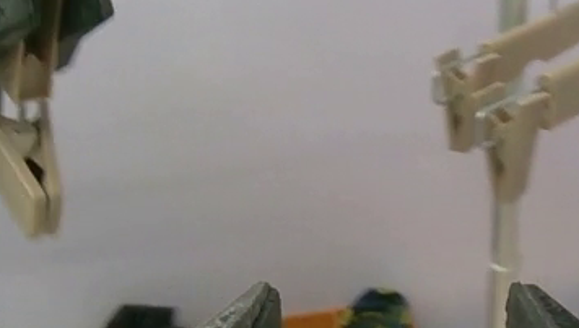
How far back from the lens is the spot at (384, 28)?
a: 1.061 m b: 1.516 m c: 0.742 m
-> c
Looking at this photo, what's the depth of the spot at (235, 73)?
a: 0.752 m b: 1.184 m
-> a
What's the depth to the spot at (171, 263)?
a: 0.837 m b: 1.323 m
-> a
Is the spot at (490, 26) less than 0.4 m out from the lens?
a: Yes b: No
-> b
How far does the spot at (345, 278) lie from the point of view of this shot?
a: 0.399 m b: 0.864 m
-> b
